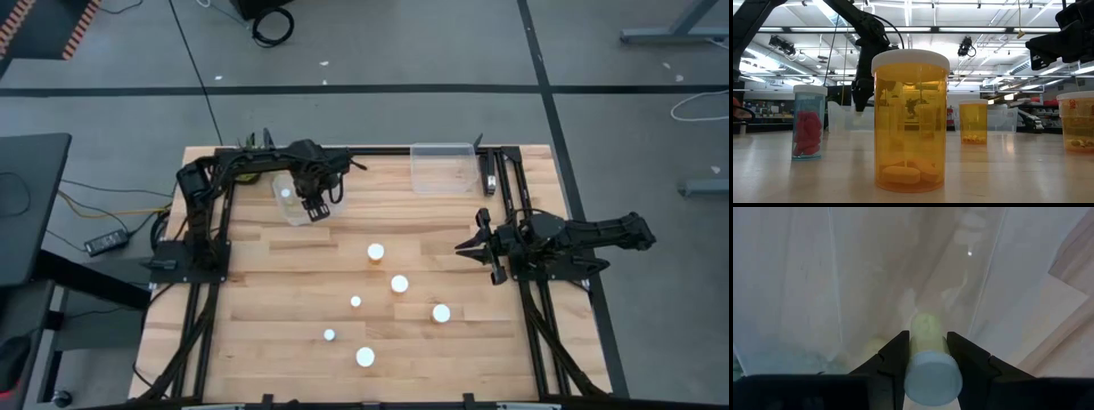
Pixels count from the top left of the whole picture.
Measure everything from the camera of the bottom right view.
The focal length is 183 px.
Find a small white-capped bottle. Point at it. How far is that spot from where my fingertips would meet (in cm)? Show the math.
Where the fingertips would meet: pixel (931, 341), depth ≈ 11.0 cm
Small white-capped bottle: pixel (932, 370), depth ≈ 7.3 cm
Forward = object depth − fingertip depth = 7.3 − 11.0 = -3.7 cm
Right of the fingertips ≈ -0.3 cm
Down from the fingertips ≈ 0.5 cm
Distance = √(forward² + right² + down²) = √((-3.7)² + (-0.3)² + 0.5²) = 3.7 cm
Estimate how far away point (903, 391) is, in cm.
8.2
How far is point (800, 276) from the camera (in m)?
0.142
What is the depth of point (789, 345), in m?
0.178
